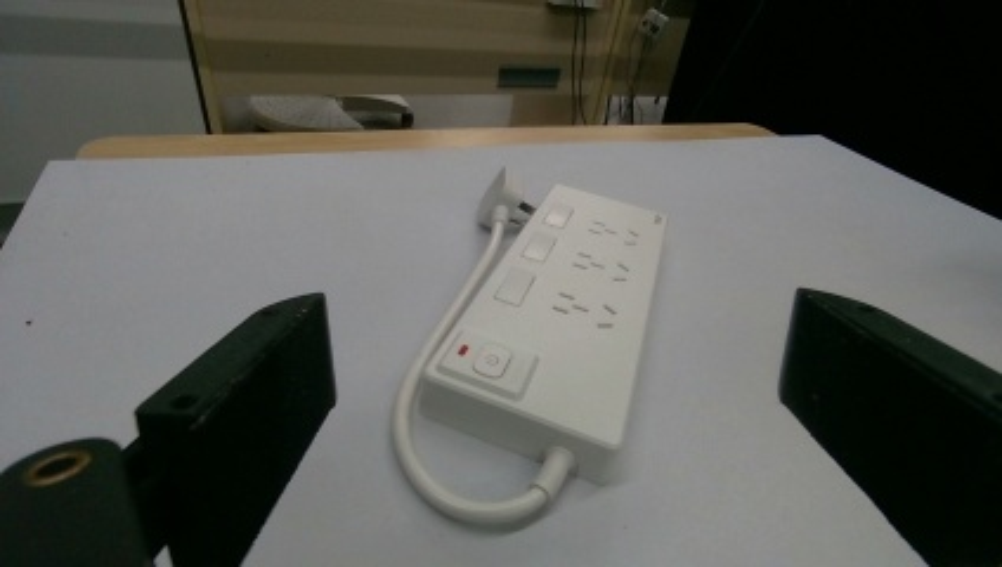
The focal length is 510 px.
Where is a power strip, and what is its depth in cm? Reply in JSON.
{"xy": [530, 372], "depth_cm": 22.1}
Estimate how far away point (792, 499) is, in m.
0.216
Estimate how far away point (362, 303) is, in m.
0.281
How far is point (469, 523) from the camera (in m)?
0.189
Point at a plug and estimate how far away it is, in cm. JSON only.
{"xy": [506, 194], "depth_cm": 34.2}
